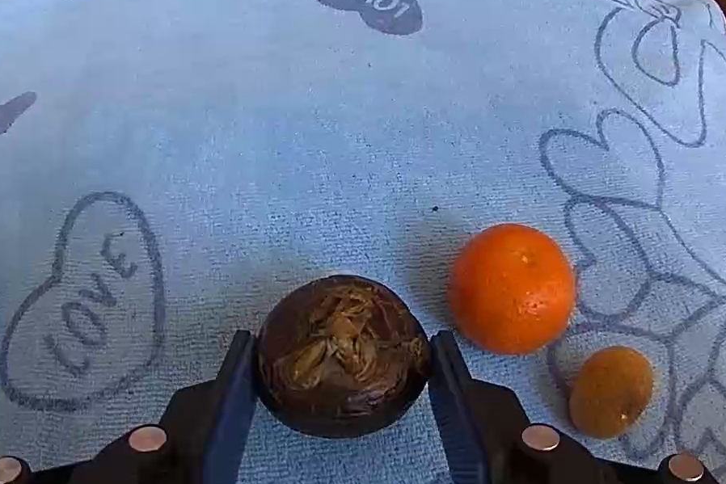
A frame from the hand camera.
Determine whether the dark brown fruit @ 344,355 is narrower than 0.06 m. Yep
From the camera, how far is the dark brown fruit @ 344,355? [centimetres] The depth is 10.5 cm.
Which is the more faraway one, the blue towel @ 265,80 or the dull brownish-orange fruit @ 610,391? That's the blue towel.
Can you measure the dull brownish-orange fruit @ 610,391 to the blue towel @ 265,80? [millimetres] 186 mm
